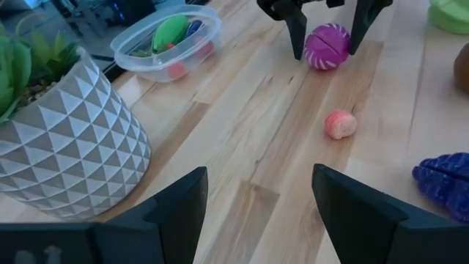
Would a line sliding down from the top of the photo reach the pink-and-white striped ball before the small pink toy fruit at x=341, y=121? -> yes
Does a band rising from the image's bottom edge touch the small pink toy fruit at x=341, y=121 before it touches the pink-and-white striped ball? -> yes
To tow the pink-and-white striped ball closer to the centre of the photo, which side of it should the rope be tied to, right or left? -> left
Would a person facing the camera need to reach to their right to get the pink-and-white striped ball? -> no
